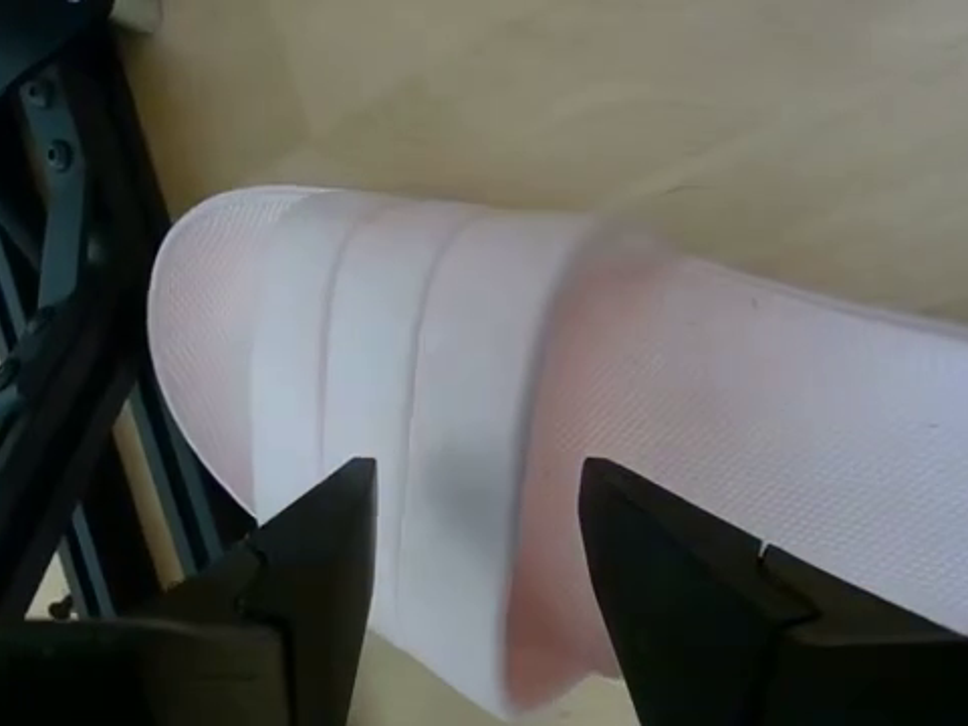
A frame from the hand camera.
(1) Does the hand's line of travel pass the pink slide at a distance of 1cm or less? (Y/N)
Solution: N
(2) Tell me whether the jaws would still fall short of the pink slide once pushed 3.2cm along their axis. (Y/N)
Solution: N
